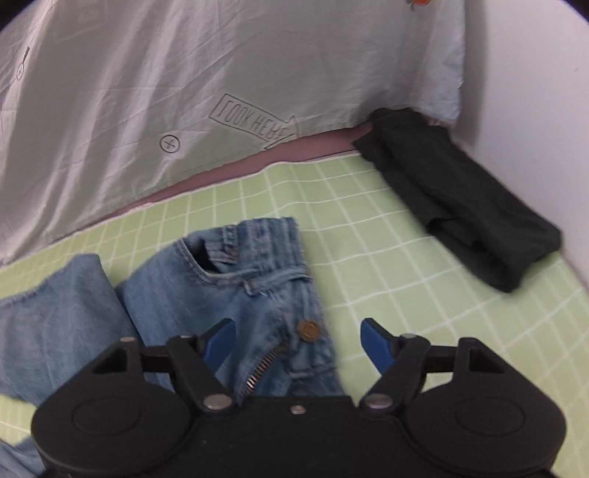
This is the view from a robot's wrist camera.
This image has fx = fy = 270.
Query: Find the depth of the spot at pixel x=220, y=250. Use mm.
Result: Depth: 222 millimeters.
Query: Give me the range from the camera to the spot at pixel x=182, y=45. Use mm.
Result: It's 225 millimeters away.
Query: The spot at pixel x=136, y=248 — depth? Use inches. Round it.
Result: The depth is 12 inches.
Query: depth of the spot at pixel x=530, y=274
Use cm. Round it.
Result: 21 centimeters or so.
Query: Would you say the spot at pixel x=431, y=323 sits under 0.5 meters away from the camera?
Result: Yep
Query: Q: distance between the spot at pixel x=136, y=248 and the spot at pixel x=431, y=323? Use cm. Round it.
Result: Just about 33 centimeters.
